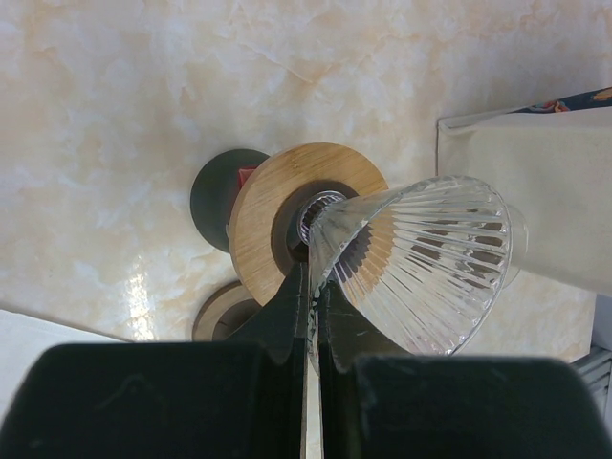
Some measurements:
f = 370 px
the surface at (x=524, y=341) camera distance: 56.7 cm
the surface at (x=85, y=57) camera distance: 25.9 cm
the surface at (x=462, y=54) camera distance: 41.2 cm
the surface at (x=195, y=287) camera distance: 32.3 cm
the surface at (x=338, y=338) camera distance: 8.0 cm
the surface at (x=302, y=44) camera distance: 32.8 cm
